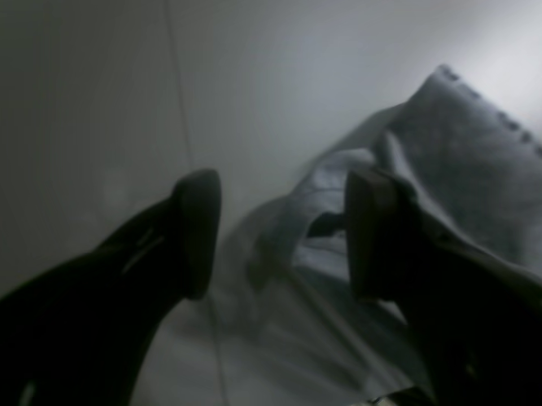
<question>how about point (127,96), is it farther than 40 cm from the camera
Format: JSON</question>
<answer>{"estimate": false}</answer>
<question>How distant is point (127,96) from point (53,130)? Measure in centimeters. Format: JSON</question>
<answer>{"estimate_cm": 6.1}</answer>
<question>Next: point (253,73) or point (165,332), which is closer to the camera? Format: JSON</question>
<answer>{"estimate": "point (165,332)"}</answer>
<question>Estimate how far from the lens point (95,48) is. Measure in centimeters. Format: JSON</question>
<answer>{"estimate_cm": 27.0}</answer>
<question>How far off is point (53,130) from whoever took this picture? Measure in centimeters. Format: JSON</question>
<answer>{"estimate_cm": 25.0}</answer>
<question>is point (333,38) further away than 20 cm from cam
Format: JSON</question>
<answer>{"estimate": true}</answer>
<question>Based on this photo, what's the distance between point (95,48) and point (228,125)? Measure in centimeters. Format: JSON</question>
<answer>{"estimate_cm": 13.1}</answer>
